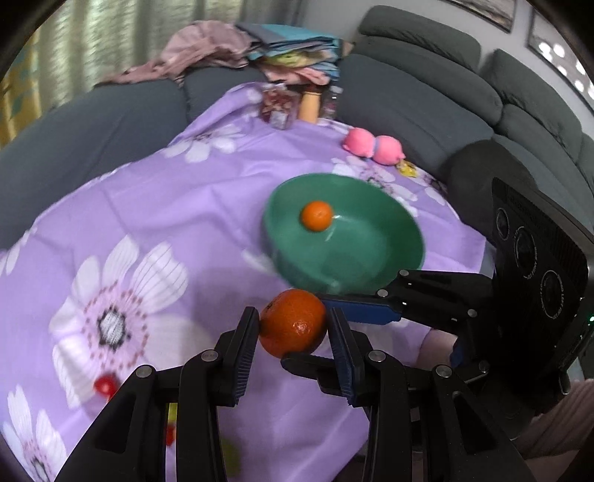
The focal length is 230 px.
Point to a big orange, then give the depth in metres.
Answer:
(293, 326), 0.113 metres

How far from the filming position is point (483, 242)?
49.8 centimetres

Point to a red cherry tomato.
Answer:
[105,386]

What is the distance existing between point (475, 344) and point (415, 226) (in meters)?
0.222

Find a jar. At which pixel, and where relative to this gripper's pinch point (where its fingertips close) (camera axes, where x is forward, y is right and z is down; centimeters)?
[278, 108], offset (42.5, -4.9, -45.2)

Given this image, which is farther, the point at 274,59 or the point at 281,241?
the point at 274,59

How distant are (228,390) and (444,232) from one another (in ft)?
1.800

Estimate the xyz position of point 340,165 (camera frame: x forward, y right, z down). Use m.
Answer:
(0.477, 0.100, -0.198)

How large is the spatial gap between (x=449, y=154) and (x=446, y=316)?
71.0 cm

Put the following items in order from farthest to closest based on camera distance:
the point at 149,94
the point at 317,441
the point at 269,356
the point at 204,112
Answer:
the point at 204,112 → the point at 149,94 → the point at 269,356 → the point at 317,441

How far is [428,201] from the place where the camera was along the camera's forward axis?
21.19 inches

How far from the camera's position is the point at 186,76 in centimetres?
43.0

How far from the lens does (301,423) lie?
0.561 feet

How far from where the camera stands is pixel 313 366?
0.327 feet

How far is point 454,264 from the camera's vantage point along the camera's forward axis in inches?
14.40

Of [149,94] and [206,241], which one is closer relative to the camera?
[206,241]

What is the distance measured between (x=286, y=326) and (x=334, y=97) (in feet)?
2.636

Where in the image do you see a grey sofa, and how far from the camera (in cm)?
(427, 96), 55.9 cm

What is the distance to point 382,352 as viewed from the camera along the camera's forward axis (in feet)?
0.255

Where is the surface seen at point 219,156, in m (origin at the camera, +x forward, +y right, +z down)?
(0.429, -0.161, -0.205)

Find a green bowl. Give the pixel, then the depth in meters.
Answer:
(371, 256), 0.334 meters

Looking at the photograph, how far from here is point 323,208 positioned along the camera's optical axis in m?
0.329

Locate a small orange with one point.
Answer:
[316, 216]
